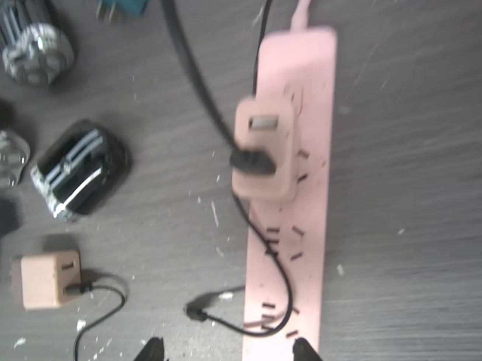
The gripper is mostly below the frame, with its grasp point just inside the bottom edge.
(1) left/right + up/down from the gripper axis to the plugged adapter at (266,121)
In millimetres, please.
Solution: 12 millimeters right and 71 millimeters up
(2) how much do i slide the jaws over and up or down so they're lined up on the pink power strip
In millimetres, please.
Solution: 35 millimeters right and 98 millimeters up
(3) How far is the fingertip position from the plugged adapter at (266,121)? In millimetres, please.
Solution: 87 millimeters
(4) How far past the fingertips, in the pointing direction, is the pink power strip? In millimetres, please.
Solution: 105 millimeters
